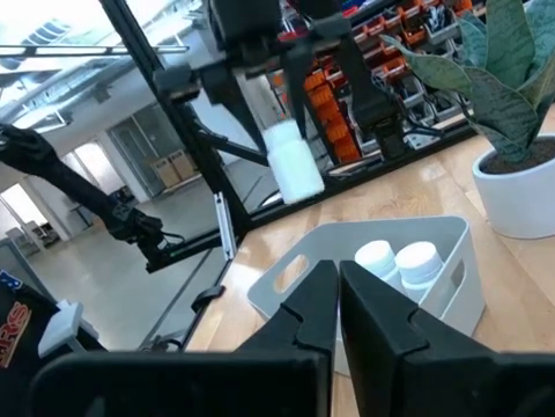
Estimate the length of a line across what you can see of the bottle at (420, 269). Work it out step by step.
True size: about 3.6 cm
Opposite edges: (402, 279), (441, 260)
Size in pixels = sqrt((441 - 402)^2 + (279 - 260)^2) = 43 px
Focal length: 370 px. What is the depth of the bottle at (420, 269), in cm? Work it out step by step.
Depth = focal length * true size / size in pixels = 370 * 3.6 / 43 = 31.0 cm
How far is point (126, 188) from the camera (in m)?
4.930
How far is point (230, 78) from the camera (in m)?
0.339
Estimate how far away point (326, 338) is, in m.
0.062
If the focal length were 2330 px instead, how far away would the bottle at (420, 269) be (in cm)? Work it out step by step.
Depth = focal length * true size / size in pixels = 2330 * 3.6 / 43 = 195.1 cm
